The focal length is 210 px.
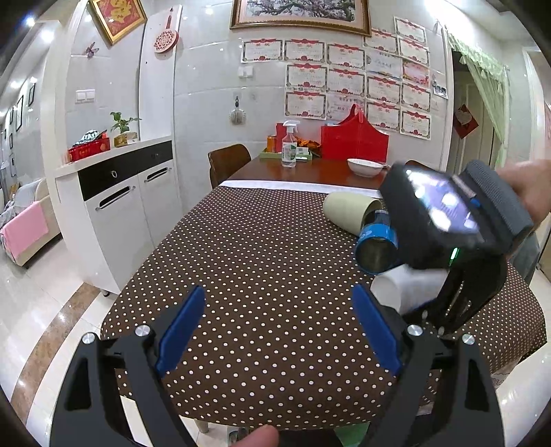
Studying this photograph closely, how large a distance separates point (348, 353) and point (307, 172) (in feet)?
2.49

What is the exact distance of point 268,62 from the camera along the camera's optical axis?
108.4cm

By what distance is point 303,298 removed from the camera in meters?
0.25

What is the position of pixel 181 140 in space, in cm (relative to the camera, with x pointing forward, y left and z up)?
(139.4, 73.1, 68.1)

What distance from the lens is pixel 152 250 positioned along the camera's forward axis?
4.143ft

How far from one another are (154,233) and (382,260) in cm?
141.2

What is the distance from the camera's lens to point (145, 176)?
1.14 m

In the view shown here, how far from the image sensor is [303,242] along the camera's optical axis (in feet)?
1.20

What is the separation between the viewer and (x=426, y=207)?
0.10 meters

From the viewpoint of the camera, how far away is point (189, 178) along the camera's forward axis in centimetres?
153.4

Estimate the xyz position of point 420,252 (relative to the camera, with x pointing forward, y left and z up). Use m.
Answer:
(0.097, -0.079, -0.012)

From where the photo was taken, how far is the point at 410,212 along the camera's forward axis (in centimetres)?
10.8

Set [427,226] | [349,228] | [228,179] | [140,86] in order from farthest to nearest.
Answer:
[140,86] > [228,179] > [349,228] > [427,226]

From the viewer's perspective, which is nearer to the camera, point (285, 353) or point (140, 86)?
point (285, 353)

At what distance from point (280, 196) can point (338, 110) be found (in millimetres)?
1031

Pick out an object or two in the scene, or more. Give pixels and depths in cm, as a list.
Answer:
- bowl (365, 167): 81.0 cm
- white cabinet (117, 206): 90.6 cm

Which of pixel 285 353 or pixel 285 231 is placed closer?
pixel 285 353

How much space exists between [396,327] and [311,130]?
1.42 m
